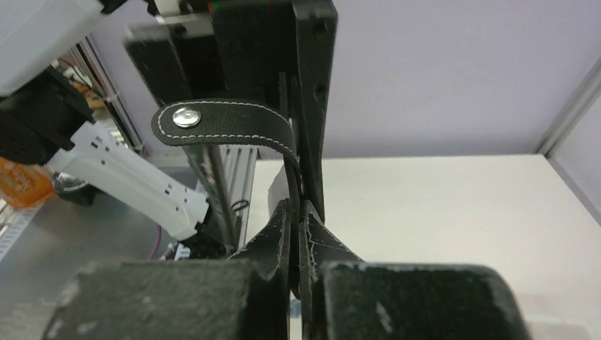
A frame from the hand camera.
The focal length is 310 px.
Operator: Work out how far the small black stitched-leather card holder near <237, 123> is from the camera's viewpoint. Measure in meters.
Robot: 0.115 meters
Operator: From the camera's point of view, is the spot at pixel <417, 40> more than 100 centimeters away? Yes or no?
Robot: no
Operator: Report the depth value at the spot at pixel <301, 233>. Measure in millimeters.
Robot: 100 millimeters
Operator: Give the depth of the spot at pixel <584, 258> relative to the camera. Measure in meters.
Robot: 0.550 meters
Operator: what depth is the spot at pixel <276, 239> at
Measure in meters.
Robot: 0.094 meters
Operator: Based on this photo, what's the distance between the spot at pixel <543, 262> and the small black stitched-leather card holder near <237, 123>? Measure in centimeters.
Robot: 66.0 centimeters
